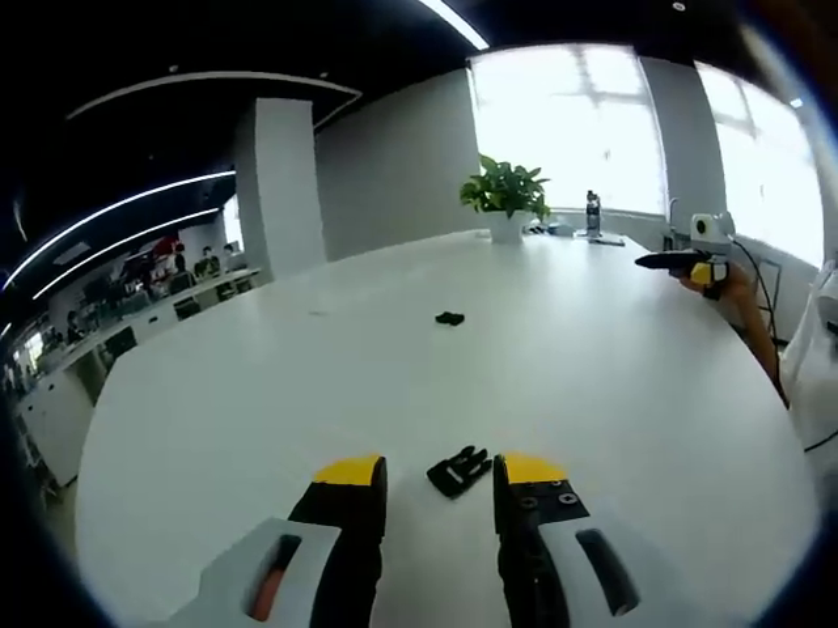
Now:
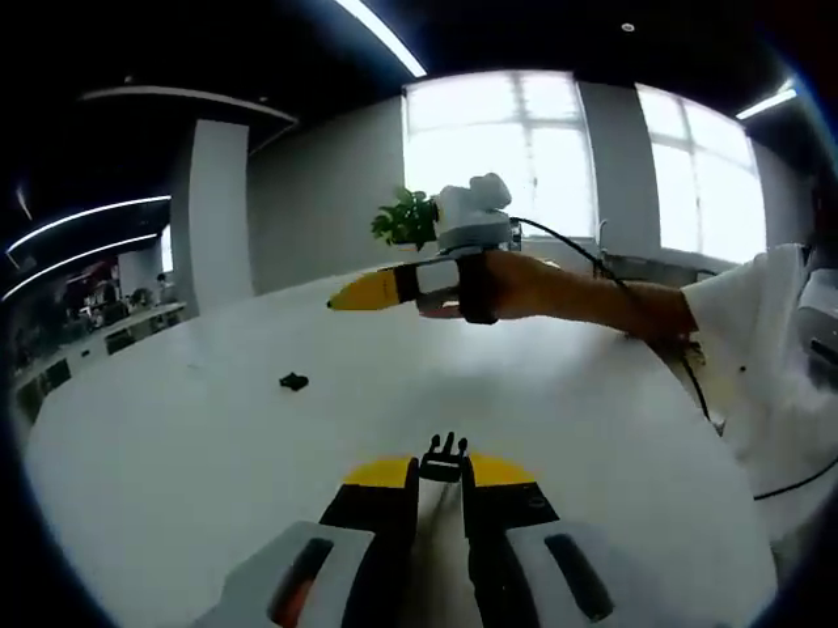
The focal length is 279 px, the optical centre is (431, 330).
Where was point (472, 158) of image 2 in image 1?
[544, 130]
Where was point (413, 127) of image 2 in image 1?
[481, 98]
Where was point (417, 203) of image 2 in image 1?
[504, 173]
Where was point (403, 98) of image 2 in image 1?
[469, 70]
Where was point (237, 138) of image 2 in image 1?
[301, 112]
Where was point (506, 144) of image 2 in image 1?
[575, 117]
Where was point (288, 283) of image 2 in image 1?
[363, 249]
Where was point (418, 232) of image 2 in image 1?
[506, 200]
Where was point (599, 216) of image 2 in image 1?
[668, 193]
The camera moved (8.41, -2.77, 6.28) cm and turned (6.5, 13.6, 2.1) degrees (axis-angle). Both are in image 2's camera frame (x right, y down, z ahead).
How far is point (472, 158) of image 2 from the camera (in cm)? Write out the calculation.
In image 1: (544, 130)
Lens distortion: too large to triangulate
Depth ≈ 216.8 cm
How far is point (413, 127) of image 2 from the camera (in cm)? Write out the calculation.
In image 1: (481, 98)
Lens distortion: too large to triangulate
Depth ≈ 219.5 cm
